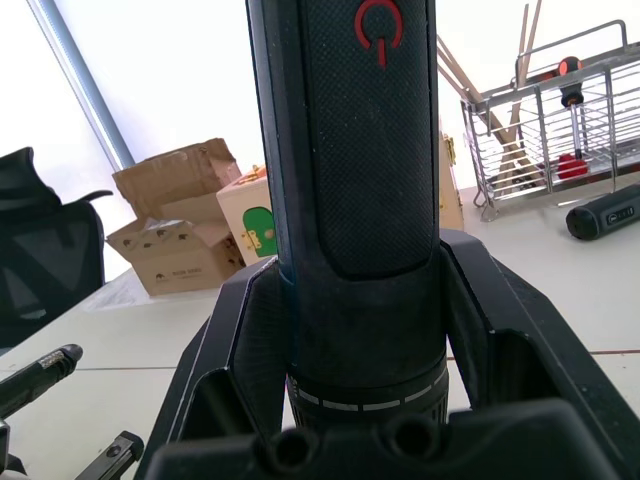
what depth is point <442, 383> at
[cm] 9 centimetres
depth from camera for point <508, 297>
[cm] 7 centimetres
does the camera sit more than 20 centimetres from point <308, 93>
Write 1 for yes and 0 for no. 0
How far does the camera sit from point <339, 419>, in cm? 8 centimetres
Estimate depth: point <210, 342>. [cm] 7 centimetres
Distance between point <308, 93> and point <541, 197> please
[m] 0.48 metres
